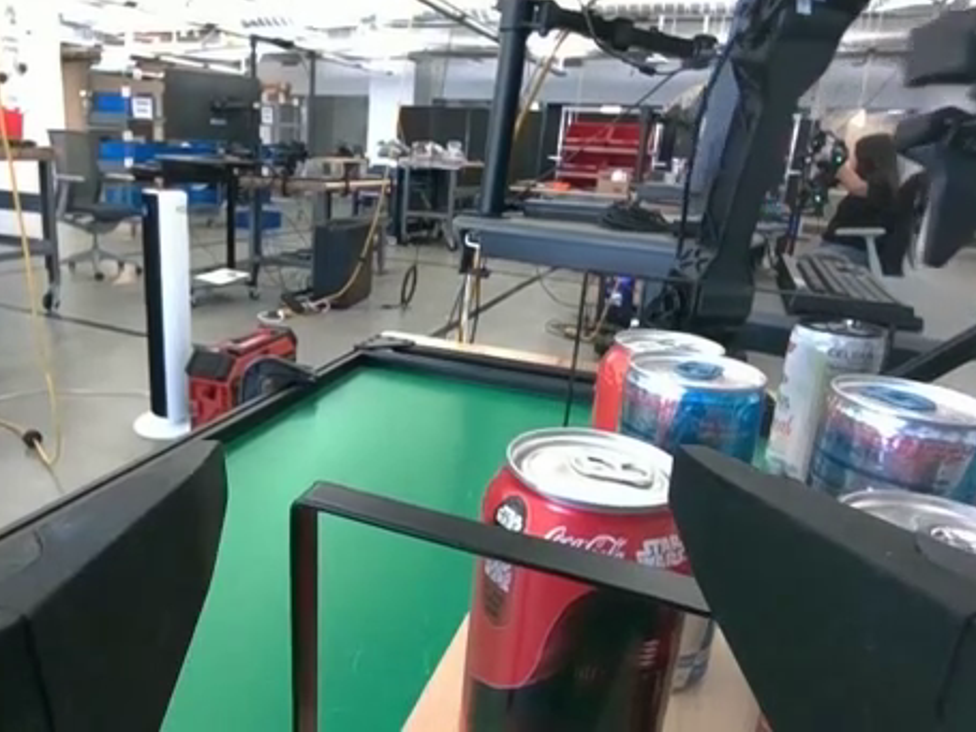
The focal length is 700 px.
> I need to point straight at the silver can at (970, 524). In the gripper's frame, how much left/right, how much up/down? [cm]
Move 14.5cm to the right and 5.0cm down.
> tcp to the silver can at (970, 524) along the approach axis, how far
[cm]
Something like 6.0cm.
